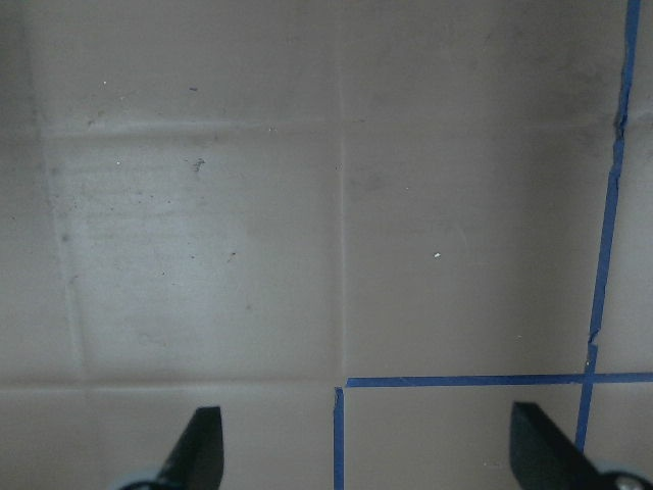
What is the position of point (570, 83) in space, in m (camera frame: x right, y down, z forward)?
(0.196, -0.131, 0.388)

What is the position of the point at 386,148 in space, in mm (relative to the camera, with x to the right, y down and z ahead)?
(45, -79, 401)

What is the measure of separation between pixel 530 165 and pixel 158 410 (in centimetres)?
41.6

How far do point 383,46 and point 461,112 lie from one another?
85 millimetres

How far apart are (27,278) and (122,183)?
13.1 centimetres

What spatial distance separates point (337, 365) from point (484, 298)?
0.151 m

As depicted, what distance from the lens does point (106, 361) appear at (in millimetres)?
451

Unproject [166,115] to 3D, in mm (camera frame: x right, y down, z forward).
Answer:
(-139, -106, 396)

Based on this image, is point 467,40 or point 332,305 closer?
point 467,40

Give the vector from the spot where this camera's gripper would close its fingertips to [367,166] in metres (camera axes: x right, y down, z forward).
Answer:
(0.019, -0.124, 0.245)

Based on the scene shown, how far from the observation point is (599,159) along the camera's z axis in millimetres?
403

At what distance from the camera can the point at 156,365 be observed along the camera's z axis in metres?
0.452

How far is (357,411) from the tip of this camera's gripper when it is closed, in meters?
0.321

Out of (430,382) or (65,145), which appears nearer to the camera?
(65,145)

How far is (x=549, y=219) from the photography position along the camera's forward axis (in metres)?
0.415

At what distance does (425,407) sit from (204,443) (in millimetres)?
374

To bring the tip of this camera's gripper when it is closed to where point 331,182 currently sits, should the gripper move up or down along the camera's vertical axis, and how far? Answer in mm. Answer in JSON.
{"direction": "up", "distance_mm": 112}

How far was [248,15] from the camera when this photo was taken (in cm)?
37.7

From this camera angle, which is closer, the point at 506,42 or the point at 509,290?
the point at 506,42

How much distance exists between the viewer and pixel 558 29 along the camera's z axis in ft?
1.239

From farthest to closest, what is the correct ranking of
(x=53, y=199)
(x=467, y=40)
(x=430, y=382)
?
(x=430, y=382) > (x=53, y=199) > (x=467, y=40)

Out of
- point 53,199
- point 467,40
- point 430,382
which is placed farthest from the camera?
point 430,382

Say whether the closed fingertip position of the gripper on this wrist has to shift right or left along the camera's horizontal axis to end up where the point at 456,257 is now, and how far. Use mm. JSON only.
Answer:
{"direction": "right", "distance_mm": 101}

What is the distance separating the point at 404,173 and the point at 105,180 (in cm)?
25.9

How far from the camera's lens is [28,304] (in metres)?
0.436

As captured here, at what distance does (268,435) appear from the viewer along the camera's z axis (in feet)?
1.541

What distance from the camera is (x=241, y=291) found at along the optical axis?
43.3 cm
